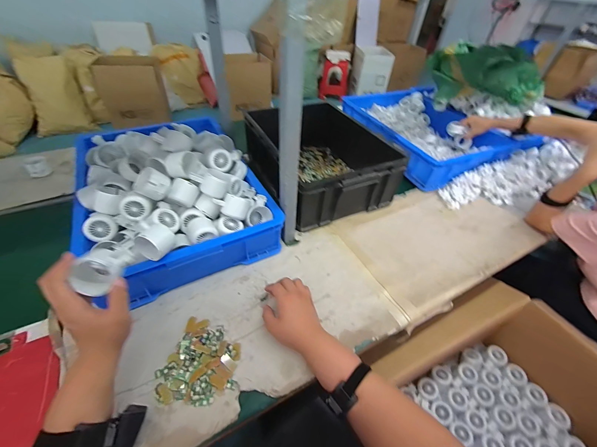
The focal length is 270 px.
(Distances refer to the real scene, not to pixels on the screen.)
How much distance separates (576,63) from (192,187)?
7.736 feet

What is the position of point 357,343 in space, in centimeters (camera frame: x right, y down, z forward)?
(11.6, 23.8, 52.8)

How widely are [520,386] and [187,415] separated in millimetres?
947

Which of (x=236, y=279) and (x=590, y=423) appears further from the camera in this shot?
(x=590, y=423)

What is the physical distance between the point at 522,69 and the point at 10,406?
173.1 centimetres

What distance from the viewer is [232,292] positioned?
598 mm

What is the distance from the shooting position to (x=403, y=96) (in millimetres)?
1353

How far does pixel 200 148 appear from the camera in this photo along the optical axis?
2.244 ft

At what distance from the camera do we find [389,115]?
4.199 ft

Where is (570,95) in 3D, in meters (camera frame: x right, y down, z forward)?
(1.789, -0.843, 1.749)

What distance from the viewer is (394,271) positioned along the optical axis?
0.658m

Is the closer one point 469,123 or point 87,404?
point 87,404

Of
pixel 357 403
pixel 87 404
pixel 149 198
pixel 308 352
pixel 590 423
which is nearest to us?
pixel 87 404

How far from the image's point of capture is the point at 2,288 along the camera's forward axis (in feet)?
2.819

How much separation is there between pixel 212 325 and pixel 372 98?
4.181ft

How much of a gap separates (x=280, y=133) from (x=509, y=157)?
3.284ft

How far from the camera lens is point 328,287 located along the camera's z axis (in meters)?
0.627

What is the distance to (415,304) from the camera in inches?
23.65

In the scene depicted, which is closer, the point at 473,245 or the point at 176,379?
the point at 176,379

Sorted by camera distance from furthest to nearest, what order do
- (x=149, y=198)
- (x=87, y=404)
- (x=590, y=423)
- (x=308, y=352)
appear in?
1. (x=590, y=423)
2. (x=149, y=198)
3. (x=308, y=352)
4. (x=87, y=404)

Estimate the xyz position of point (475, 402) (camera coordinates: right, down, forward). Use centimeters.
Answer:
(52.2, 53.0, 78.6)

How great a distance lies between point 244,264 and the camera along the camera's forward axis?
2.150 ft

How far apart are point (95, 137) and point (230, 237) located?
1.873 feet
